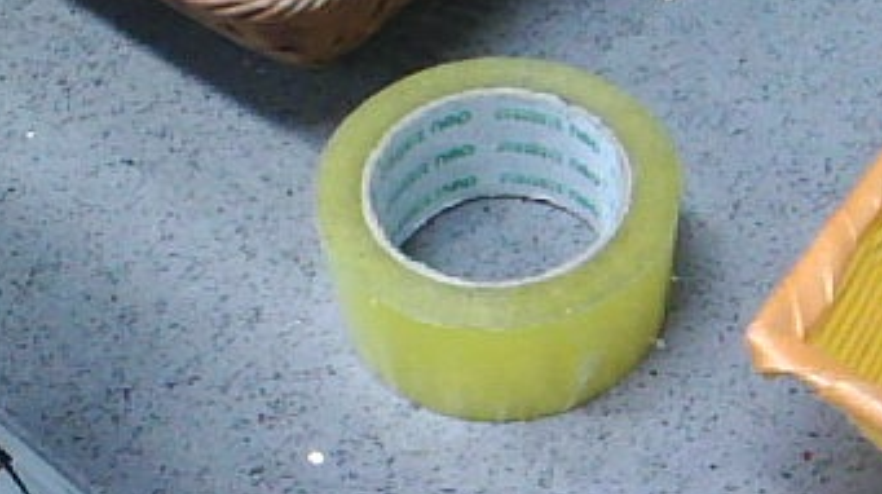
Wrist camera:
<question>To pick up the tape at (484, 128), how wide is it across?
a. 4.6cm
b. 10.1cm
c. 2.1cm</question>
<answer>b</answer>
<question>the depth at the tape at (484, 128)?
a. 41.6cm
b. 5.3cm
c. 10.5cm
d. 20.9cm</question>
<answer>a</answer>
